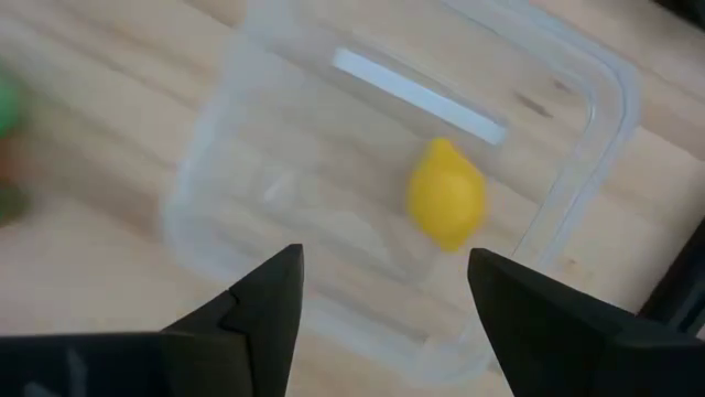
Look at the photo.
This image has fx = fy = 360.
In this gripper-camera shot, is the yellow fruit near (446, 183) positioned more than 5.8 cm from the fingertips, measured point to point? Answer: yes
Picture-wise, does getting the yellow fruit near (446, 183) to the container near (360, 77) require moving it down or up? Answer: up
